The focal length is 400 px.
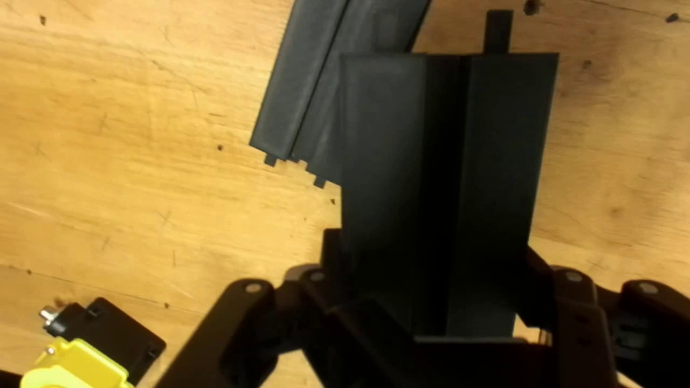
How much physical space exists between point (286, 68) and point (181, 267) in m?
0.21

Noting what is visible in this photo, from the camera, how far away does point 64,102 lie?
0.970 ft

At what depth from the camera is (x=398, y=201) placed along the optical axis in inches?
4.92

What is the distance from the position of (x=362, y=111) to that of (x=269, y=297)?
0.195ft

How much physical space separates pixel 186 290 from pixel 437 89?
0.31 m

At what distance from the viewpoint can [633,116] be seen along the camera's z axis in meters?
0.25

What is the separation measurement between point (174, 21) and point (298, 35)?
0.10 metres

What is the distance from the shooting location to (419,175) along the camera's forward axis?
4.83 inches

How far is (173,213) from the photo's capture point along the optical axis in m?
0.33

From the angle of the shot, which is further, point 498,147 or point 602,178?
point 602,178

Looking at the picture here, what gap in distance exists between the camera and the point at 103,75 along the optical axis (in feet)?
0.93

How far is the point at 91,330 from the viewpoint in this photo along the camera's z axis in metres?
0.35

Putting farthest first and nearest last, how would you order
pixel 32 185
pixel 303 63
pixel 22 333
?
pixel 22 333
pixel 32 185
pixel 303 63

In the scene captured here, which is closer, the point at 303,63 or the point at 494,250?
the point at 494,250

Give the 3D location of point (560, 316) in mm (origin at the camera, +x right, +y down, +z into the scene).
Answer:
(52, 29, 96)

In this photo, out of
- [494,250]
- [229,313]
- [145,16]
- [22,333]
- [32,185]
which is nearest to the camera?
[229,313]

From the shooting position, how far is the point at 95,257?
353 mm

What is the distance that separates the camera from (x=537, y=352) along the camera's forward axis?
9.2 centimetres

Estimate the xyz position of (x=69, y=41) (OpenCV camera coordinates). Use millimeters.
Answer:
(-194, -109, 277)

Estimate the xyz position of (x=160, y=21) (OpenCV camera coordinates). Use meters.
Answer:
(-0.125, -0.117, 0.265)

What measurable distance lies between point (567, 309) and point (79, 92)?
0.33m

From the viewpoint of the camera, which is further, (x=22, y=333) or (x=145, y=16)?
(x=22, y=333)

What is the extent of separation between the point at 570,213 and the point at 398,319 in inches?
8.11
